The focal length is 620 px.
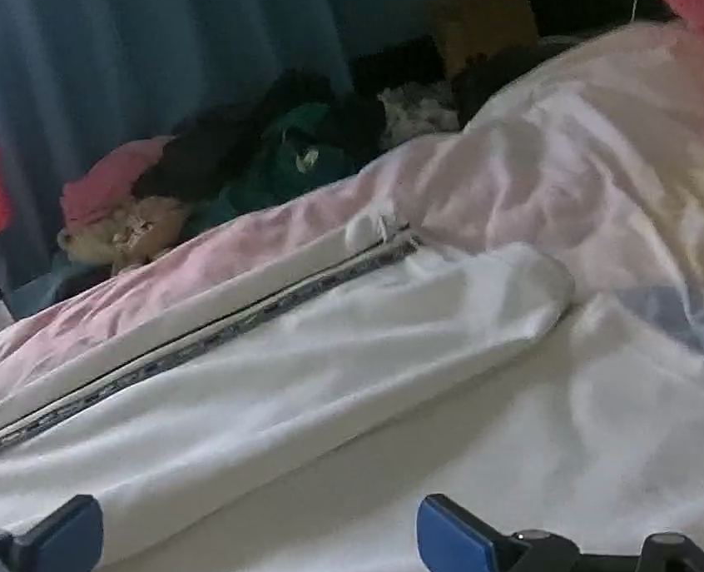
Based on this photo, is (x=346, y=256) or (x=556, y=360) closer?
(x=556, y=360)

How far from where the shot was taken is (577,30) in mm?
1445

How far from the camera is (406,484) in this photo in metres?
0.309

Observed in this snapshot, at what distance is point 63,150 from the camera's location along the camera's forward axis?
1.506 metres

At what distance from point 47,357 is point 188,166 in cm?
87.3

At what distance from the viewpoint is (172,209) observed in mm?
1282

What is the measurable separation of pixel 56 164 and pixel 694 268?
1.544 m

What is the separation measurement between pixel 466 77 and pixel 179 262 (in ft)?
3.405

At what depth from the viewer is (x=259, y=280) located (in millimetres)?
546

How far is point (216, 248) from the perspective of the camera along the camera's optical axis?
0.606 meters

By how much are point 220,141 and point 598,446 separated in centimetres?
121.2

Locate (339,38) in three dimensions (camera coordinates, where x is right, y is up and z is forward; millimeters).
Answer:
(-16, 700, 1657)

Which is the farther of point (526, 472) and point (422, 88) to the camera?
point (422, 88)

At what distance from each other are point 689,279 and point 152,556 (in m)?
0.407

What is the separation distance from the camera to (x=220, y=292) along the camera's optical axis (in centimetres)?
54.1

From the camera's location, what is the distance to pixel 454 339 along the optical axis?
1.334 ft

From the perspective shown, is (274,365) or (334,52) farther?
(334,52)

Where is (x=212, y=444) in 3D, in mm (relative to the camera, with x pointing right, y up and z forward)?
(-91, -104, 392)

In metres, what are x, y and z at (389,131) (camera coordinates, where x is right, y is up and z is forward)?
(0.087, 0.339, 1.338)

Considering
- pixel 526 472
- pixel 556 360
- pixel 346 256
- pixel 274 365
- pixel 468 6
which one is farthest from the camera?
pixel 468 6

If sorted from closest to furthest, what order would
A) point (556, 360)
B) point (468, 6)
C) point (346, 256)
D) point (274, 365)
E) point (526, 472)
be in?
point (526, 472) < point (556, 360) < point (274, 365) < point (346, 256) < point (468, 6)

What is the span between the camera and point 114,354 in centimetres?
51.2

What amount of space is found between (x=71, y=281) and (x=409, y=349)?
1.133 m
